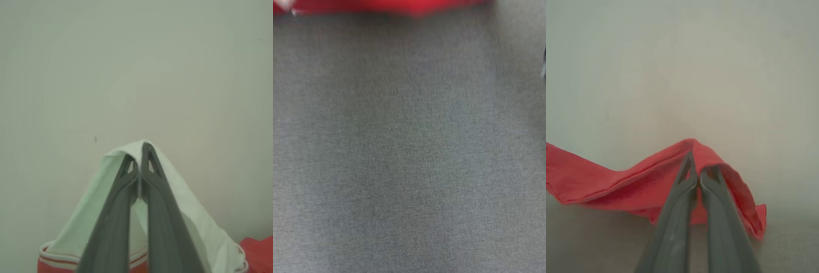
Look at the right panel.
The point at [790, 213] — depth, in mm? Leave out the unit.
404
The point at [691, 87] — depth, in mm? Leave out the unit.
425
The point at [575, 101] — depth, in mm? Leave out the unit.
632
